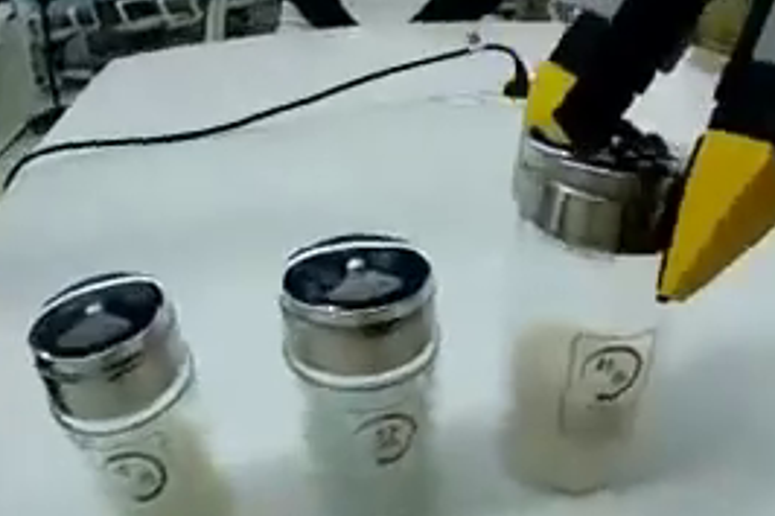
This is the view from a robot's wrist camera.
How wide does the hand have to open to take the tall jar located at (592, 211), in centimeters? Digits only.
4.5
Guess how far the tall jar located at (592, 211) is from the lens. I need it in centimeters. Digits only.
15.7
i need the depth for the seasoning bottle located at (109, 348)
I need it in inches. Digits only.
5.5
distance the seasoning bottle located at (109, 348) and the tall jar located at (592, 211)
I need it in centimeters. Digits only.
13.1
